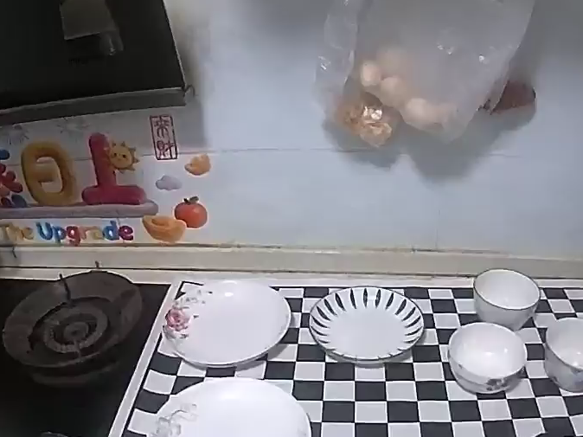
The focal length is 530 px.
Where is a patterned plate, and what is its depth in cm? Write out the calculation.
Position in the image: (355, 323)
Edges: (310, 325), (424, 325)
Apparent size = 424 − 310 = 114 px
True size ≈ 18.6 cm
Distance = focal length × true size ÷ apparent size = 530 × 18.6 ÷ 114 = 86.5 cm
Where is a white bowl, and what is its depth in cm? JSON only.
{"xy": [581, 350], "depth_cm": 71.2}
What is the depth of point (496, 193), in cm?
86.6
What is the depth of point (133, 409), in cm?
72.3
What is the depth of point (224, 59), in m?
0.783
